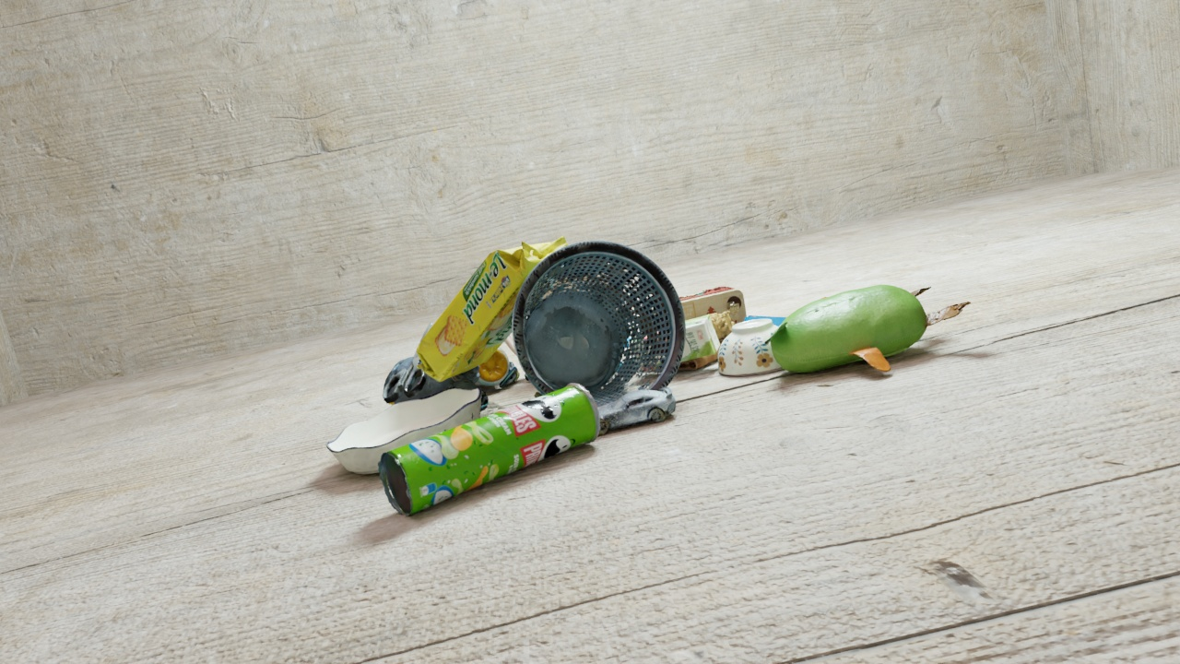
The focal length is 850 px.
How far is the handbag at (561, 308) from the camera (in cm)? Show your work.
Edge pixels: (592, 252), (592, 374)
Physical size across the line of sight: about 20.2 cm
Size in the image = 374 - 252 = 122 px
Distance from the camera = focal length * physical size / size in the image = 850 * 20.2 / 122 = 140.7 cm
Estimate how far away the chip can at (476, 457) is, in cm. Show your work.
Edge pixels: (383, 489), (598, 407)
Physical size across the line of sight: about 24.6 cm
Size in the image = sqrt((598 - 383)^2 + (489 - 407)^2) = 230 px
Distance from the camera = focal length * physical size / size in the image = 850 * 24.6 / 230 = 90.9 cm
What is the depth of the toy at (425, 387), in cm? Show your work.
Edge pixels: (383, 384), (477, 369)
Physical size across the line of sight: about 14.7 cm
Size in the image = sqrt((477 - 383)^2 + (384 - 369)^2) = 95 px
Distance from the camera = focal length * physical size / size in the image = 850 * 14.7 / 95 = 131.5 cm
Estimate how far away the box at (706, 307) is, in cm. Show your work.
Edge pixels: (683, 311), (746, 311)
Physical size across the line of sight: about 10.5 cm
Size in the image = 746 - 683 = 63 px
Distance from the camera = focal length * physical size / size in the image = 850 * 10.5 / 63 = 141.7 cm
